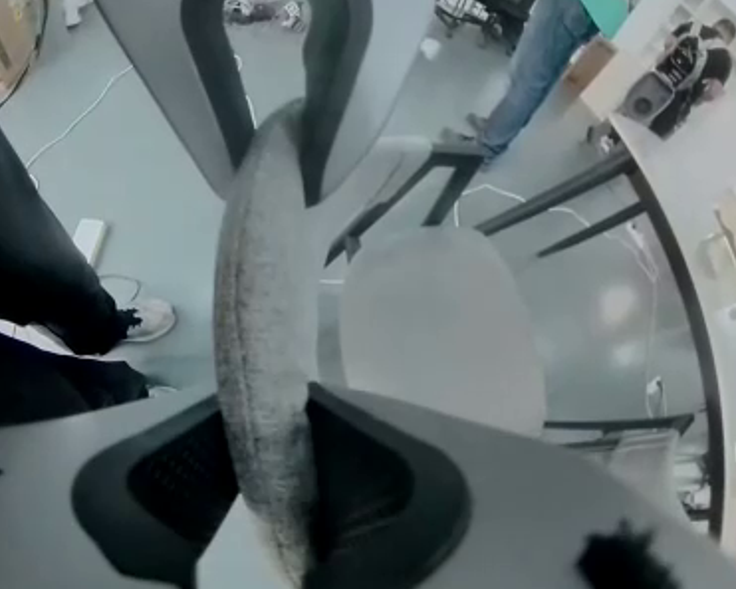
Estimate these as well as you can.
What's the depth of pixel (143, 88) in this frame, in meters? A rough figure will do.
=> 0.85
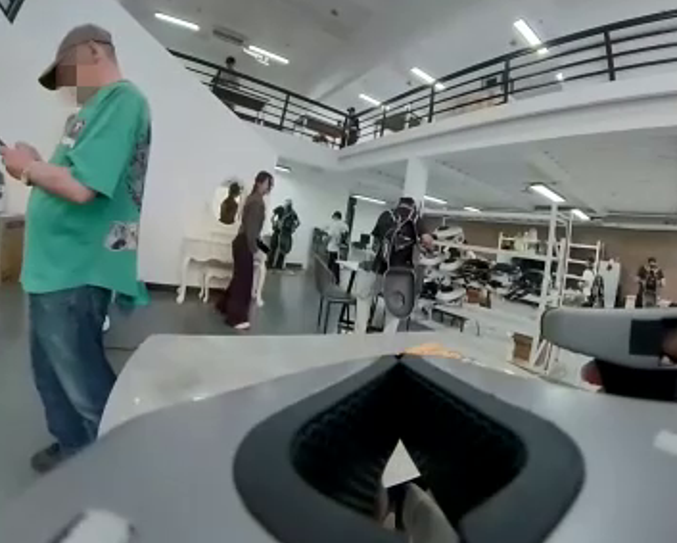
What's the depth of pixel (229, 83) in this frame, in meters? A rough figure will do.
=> 4.38
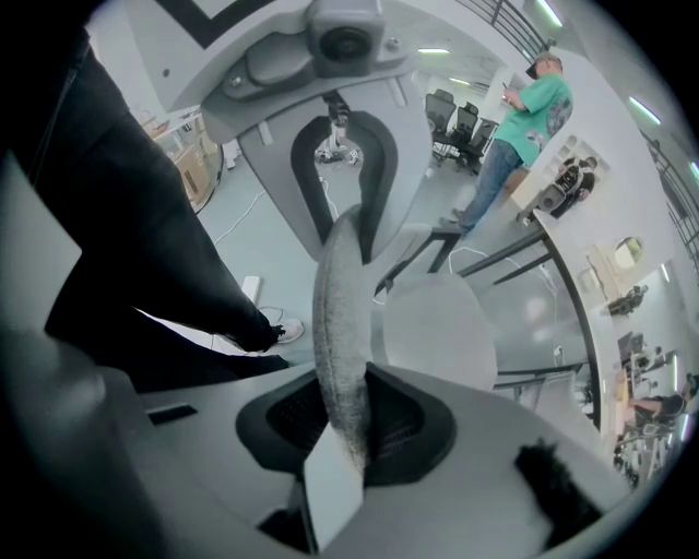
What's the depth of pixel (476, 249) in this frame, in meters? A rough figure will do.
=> 1.31
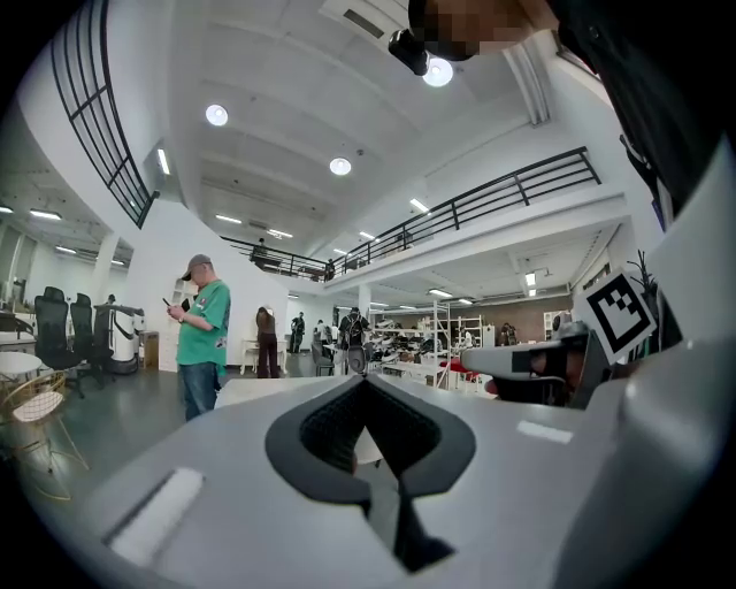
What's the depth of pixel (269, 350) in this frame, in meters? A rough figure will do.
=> 3.14
